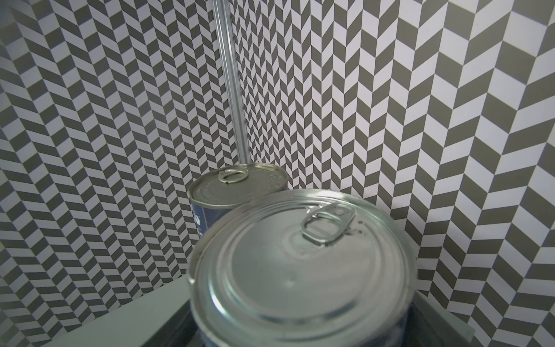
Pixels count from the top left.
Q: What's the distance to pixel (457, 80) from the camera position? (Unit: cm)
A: 20.5cm
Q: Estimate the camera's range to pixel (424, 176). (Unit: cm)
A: 25.7cm
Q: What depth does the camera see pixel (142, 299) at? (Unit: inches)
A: 7.5in
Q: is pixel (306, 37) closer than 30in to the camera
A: yes
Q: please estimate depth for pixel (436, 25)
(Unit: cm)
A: 20.4cm
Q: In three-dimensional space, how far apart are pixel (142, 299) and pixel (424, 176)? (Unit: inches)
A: 13.7in
